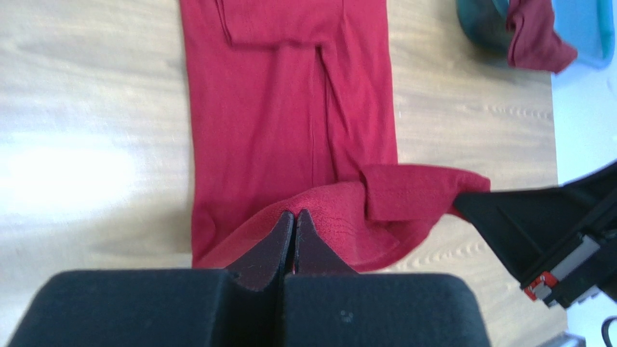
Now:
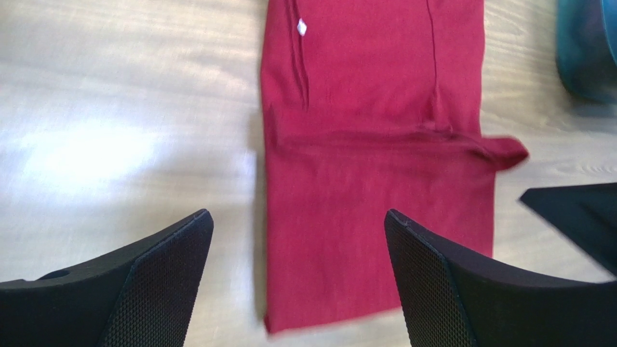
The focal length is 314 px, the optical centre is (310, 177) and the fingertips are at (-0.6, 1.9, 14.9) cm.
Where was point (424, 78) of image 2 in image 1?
[332, 6]
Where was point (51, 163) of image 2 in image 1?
out of view
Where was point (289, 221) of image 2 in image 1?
[215, 104]
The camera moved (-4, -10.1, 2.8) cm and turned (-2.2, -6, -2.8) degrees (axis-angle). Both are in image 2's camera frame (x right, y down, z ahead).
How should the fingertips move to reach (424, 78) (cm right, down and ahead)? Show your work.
In image 1: (332, 6)
Lens distortion: small
Without the rotation = (332, 6) rotated by (2.2, 6, 2.8) degrees = (375, -10)
Parallax in y = -10 - 78 = -88 px
Pixels from centre = -10 - 177 = -187 px
Depth = (focal length × move down - pixels from centre × move ahead) / parallax = (314 × (-10.1) - (-187) × 2.8) / (-88) = (-3171.4 - (-523.6)) / (-88) = -2647.8 / (-88) = 30.1 cm
Right of the camera = (x - centre x) × depth / focal length = (424 - 310) × 30.1 / 314 = 10.9 cm
Down from the camera = (y - centre y) × depth / focal length = (78 - 177) × 30.1 / 314 = -9.5 cm
From the fingertips = (right, down, depth) - fingertips = (10.9, -9.5, 30.1) - (-0.6, 1.9, 14.9) = (11.5, -11.4, 15.2) cm
Between the fingers? no
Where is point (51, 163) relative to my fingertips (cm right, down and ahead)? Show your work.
In image 1: out of view, so can't triangulate
Depth by eye ≈ 19.2 cm
Right of the camera ≈ -16.0 cm
Down from the camera ≈ -0.9 cm
From the fingertips = (right, down, depth) - fingertips = (-16.0, -0.9, 19.2) - (-0.6, 1.9, 14.9) = (-15.4, -2.8, 4.3) cm
Between the fingers? no
